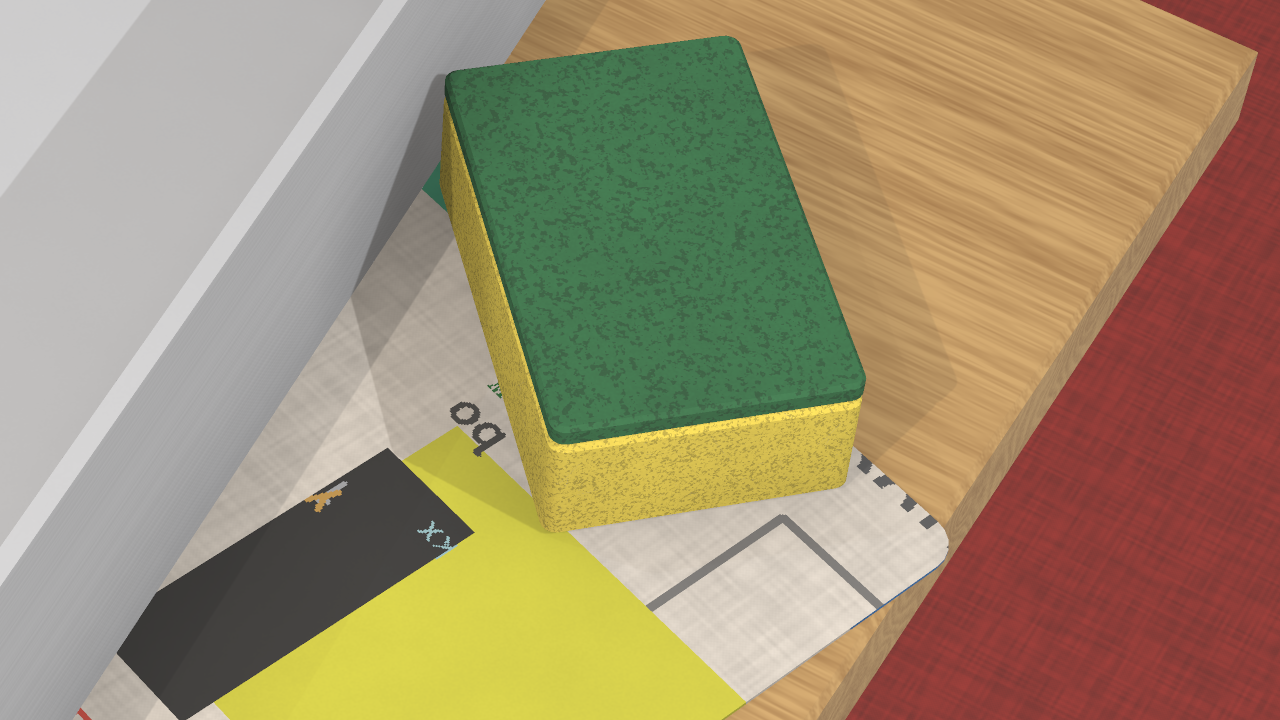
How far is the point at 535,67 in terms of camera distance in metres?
0.854

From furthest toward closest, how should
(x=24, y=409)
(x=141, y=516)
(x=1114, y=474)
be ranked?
1. (x=1114, y=474)
2. (x=24, y=409)
3. (x=141, y=516)

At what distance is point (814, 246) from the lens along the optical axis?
825mm

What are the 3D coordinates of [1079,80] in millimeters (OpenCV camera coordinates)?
(111, -71, 921)

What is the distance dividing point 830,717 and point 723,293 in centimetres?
9.7

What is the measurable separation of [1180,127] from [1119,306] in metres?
1.066

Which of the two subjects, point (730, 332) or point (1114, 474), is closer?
point (730, 332)

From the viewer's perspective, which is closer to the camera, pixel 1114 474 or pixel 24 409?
pixel 24 409

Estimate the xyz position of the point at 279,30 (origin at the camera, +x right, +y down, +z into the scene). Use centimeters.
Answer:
(-8.9, -8.2, 90.5)

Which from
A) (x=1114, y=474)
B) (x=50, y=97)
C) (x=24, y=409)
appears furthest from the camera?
(x=1114, y=474)

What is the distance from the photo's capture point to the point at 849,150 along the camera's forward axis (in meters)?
0.900

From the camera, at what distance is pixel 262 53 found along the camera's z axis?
2.951 feet

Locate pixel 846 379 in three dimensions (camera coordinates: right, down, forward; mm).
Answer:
(45, 4, 801)

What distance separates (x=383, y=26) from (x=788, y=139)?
0.133 m

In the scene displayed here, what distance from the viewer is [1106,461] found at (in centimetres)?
190.2

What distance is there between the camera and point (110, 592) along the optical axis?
0.767m

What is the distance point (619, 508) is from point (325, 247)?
0.089 meters

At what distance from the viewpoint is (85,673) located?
771mm

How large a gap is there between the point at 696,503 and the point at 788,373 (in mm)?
40

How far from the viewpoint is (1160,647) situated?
5.998 feet

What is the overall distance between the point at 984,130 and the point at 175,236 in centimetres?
20.3

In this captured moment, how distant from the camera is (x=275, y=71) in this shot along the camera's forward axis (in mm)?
896

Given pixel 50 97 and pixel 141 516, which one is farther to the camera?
pixel 50 97
